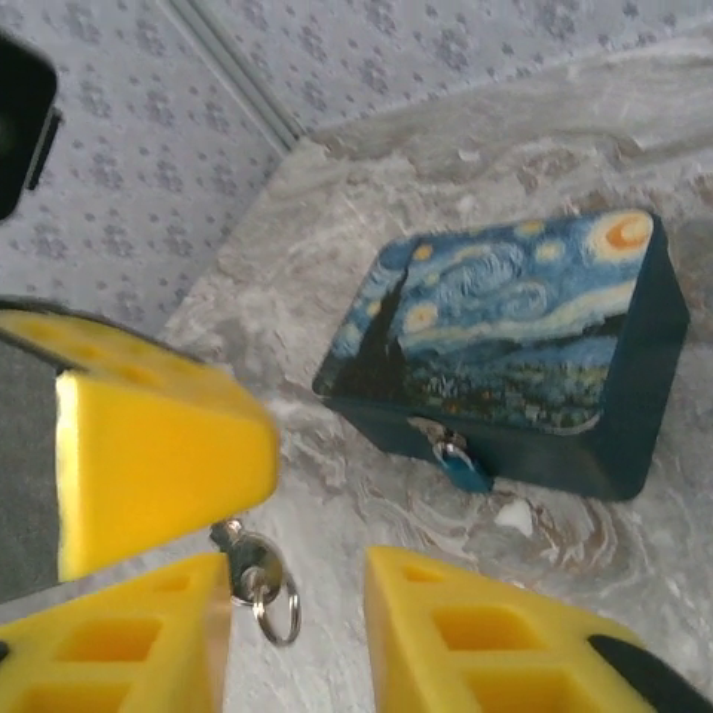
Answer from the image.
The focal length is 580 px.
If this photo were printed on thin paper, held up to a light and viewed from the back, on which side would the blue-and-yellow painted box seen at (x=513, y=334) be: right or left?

left

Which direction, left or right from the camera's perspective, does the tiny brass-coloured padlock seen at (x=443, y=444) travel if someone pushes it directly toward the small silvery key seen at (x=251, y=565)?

left

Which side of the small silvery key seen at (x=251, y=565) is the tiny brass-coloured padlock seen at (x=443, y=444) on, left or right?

right

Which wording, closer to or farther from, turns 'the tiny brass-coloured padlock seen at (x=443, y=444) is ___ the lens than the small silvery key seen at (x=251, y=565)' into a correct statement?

farther from

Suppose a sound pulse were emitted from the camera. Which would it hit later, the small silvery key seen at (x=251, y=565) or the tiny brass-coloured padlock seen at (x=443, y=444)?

the tiny brass-coloured padlock

